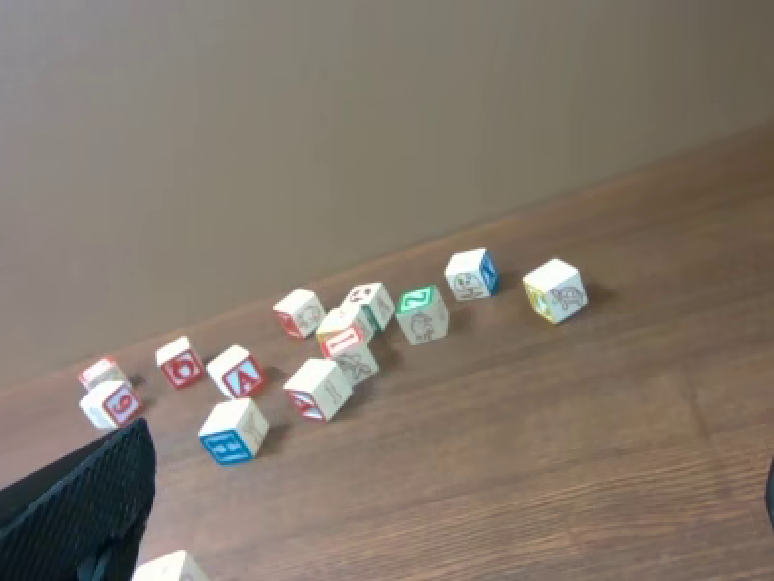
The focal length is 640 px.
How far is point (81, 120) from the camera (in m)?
0.598
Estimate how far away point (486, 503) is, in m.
0.332
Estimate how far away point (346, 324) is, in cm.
49.7
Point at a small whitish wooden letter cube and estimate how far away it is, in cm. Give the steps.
Location: (552, 283)
Endpoints: (542, 267), (570, 314)
Span in the image = sqrt((570 - 542)^2 + (314 - 267)^2) = 55 px
Real span: about 3.9 cm
Distance = focal length * real span / span in the image = 640 * 3.9 / 55 = 45.4 cm
